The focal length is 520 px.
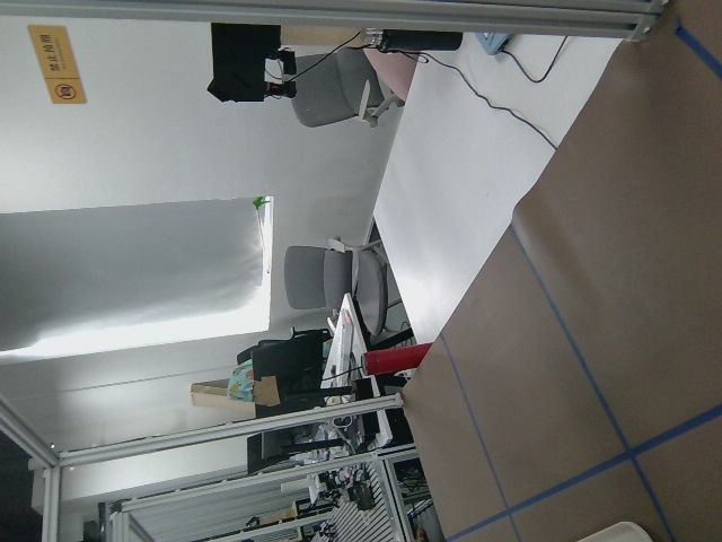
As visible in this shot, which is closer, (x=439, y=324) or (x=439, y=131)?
(x=439, y=131)

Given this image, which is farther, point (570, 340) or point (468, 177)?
point (468, 177)

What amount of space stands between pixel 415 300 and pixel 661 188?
111.0cm

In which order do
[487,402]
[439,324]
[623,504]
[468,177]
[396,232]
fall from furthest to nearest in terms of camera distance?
1. [396,232]
2. [439,324]
3. [468,177]
4. [487,402]
5. [623,504]

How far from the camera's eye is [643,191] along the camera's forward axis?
0.641 metres

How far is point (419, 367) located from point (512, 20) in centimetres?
106.9

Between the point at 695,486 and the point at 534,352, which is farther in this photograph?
the point at 534,352

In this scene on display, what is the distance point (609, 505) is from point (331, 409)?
829 millimetres

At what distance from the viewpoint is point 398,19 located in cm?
49.9

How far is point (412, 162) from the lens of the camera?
1.597 m

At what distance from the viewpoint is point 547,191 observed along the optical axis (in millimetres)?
821

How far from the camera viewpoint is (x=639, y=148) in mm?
641

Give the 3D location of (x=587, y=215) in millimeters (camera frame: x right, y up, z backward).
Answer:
(320, 77, -742)

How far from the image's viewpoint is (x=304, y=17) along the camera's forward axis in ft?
1.581

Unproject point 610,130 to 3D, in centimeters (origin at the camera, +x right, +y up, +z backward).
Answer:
(32.5, 18.2, -68.2)

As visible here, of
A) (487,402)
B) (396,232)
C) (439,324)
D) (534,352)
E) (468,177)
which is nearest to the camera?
(534,352)

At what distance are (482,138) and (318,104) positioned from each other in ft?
4.389

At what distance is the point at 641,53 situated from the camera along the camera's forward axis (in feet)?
2.033

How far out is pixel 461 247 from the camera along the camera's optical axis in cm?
134.7

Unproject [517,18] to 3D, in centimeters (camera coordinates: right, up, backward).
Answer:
(15.7, 25.4, -52.8)

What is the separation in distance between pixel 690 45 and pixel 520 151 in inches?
19.68

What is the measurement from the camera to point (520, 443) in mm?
983

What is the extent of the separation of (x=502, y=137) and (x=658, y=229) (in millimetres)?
538
